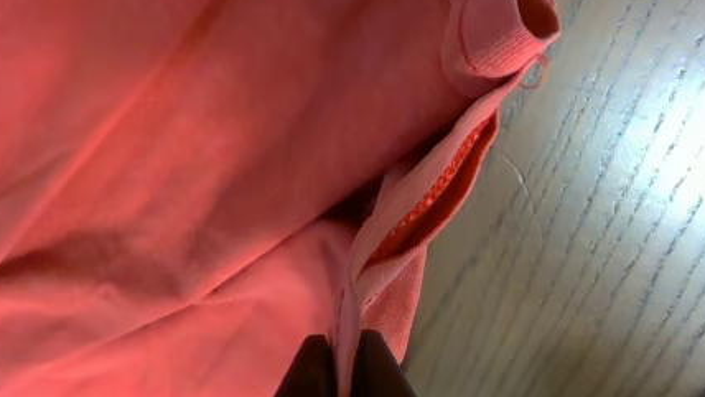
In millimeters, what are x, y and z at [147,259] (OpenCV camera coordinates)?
(-83, 25, 215)

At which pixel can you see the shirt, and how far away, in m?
(114, 132), 0.192 m

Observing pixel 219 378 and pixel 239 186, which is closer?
pixel 239 186

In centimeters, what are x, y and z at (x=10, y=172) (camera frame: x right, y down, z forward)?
(-13.7, -1.1, 21.0)

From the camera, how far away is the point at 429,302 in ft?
0.658

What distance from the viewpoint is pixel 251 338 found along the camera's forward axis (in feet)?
0.737

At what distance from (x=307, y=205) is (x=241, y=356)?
8.6 cm

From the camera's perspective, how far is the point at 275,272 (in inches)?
7.88

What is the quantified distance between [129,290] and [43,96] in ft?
0.276

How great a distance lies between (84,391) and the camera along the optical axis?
261 mm

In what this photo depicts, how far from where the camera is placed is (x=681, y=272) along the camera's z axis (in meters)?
0.171

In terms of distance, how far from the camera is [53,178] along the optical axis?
0.667 ft

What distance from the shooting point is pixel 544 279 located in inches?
7.23

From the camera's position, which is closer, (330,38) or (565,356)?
(330,38)

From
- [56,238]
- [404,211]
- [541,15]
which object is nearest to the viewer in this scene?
[541,15]

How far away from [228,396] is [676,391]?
180 millimetres

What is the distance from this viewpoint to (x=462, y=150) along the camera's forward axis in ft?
0.512

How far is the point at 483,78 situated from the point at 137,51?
0.112 meters
